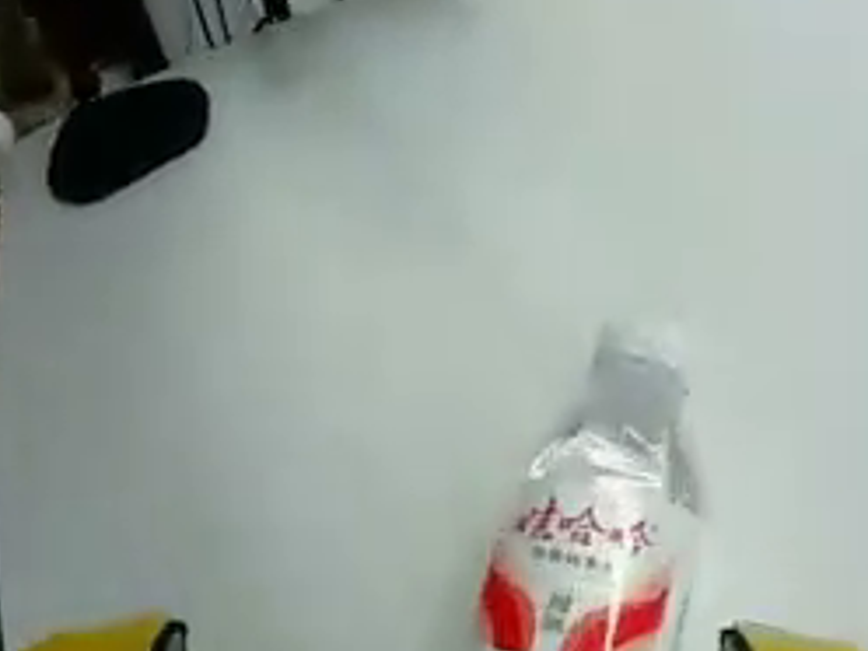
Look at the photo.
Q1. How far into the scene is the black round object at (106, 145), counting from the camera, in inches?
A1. 14.4 in

